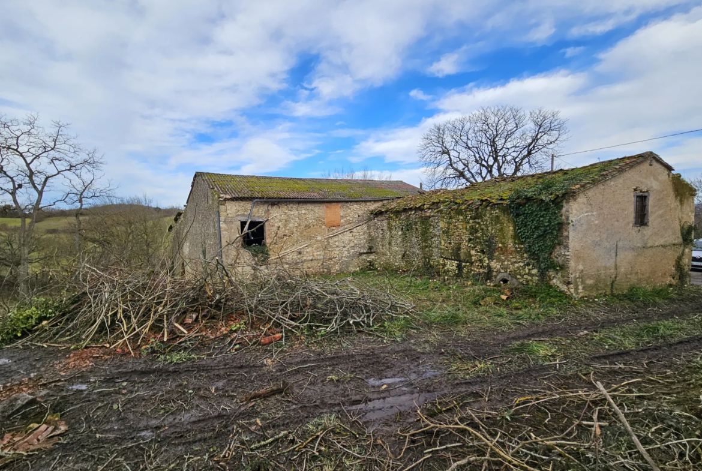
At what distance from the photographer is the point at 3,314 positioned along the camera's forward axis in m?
6.06

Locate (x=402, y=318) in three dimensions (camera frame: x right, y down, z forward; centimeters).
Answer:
(106, 173, 630)

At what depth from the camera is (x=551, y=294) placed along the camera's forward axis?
304 inches

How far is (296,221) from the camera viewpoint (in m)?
12.4

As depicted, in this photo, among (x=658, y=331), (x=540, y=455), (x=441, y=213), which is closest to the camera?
(x=540, y=455)

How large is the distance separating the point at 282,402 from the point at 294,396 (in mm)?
173

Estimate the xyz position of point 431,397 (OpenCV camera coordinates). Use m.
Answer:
(0.95, 1.92, 3.62)

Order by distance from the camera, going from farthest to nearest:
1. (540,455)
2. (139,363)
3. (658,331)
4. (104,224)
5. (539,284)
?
1. (104,224)
2. (539,284)
3. (658,331)
4. (139,363)
5. (540,455)

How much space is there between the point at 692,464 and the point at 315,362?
3934 mm

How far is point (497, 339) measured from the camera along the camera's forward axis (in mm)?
5418

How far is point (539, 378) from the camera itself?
397 cm

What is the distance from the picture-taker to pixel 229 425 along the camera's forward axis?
10.3 ft

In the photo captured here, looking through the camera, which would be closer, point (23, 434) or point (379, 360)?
point (23, 434)

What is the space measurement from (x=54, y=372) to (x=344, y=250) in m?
10.3

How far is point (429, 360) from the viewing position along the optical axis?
464cm

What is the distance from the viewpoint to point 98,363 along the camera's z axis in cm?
454

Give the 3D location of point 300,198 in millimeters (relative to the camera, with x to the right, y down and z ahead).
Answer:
(-2048, -1479, 12305)

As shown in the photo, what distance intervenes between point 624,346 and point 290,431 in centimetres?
544

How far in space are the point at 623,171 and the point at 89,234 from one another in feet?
78.1

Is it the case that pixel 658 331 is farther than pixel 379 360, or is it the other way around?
pixel 658 331

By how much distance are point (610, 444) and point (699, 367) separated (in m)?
2.91

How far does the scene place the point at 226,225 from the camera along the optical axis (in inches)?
434

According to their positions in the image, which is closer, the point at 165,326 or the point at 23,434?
the point at 23,434
